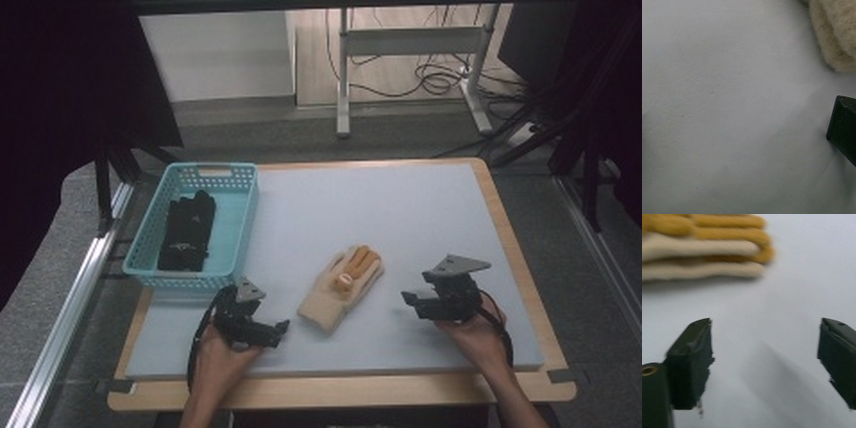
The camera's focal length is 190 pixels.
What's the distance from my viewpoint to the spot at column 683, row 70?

10.6 cm

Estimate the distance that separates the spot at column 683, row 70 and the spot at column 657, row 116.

3.0 cm

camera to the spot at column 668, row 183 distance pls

8.2 cm

